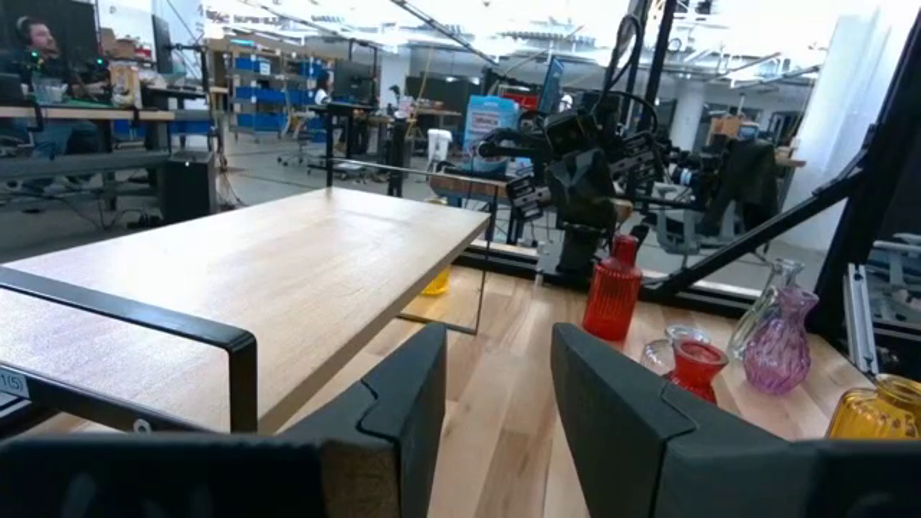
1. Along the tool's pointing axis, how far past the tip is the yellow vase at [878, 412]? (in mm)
approx. 187 mm
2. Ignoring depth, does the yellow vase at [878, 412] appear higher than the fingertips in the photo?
no
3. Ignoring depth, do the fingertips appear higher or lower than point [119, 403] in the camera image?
higher
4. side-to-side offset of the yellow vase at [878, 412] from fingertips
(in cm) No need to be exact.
30 cm right
